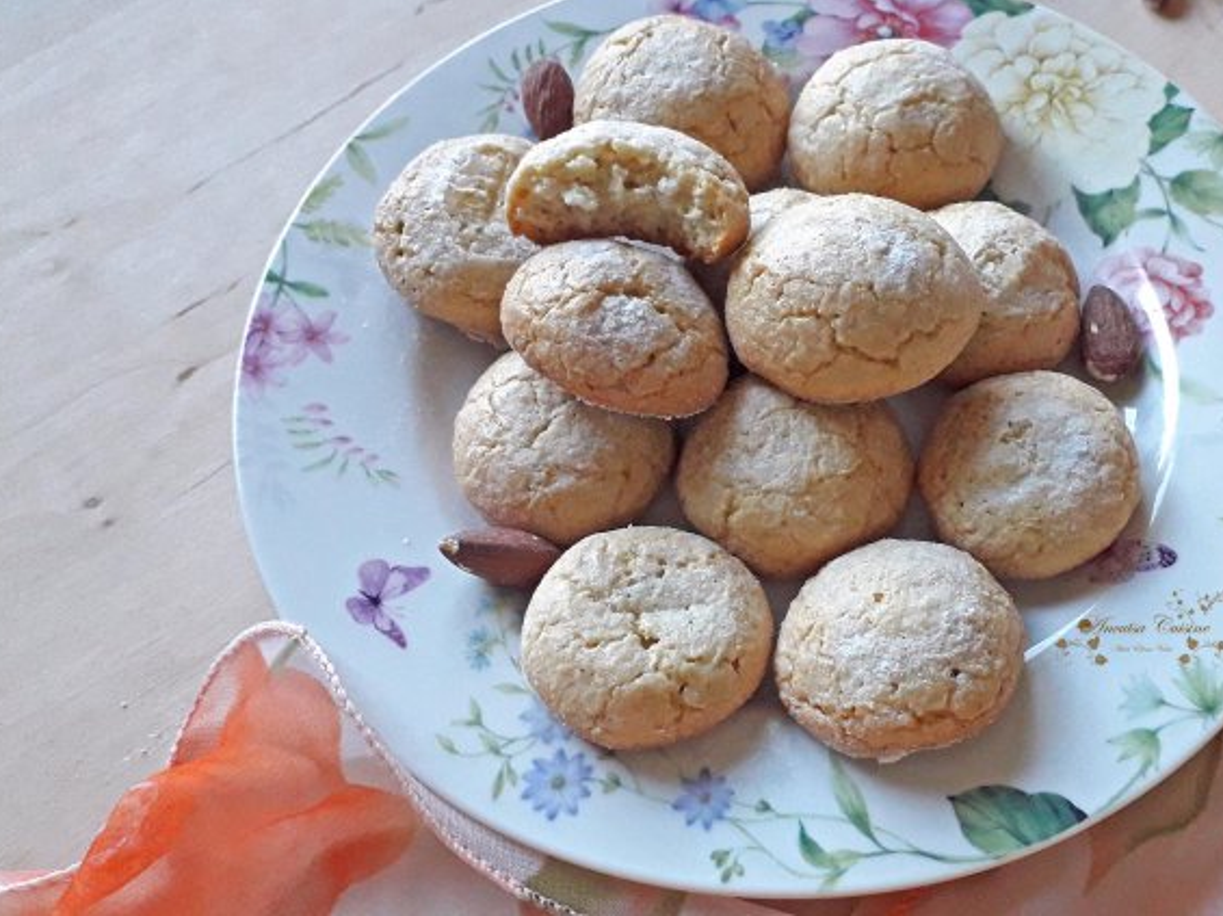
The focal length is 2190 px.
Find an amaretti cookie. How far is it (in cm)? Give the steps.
Position in the image: (851, 299)
Edge pixels: (726, 310), (979, 289)
Span in pixels = √((979 − 726)² + (310 − 289)²) = 254 px
Real span ≈ 4.9 cm
Depth = focal length × real span / span in pixels = 2190 × 4.9 / 254 = 42.2 cm
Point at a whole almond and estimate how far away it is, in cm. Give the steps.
Position in the image: (501, 555)
Edge pixels: (440, 546), (559, 557)
Span in pixels = √((559 − 440)² + (557 − 546)²) = 120 px
Real span ≈ 2.4 cm
Depth = focal length × real span / span in pixels = 2190 × 2.4 / 120 = 43.8 cm
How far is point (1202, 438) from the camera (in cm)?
44.7
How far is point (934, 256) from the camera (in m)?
0.423
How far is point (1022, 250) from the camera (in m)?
0.451
